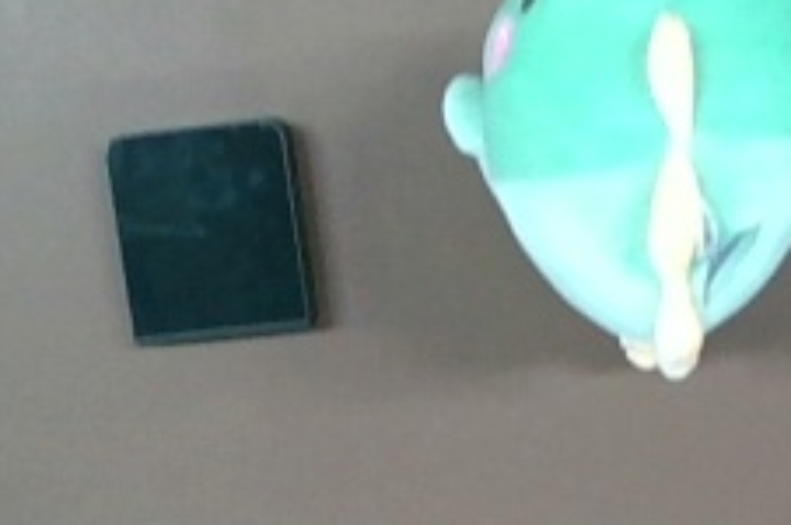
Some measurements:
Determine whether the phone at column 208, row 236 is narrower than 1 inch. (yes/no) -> No.
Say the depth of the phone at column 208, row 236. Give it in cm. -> 53.9 centimeters.
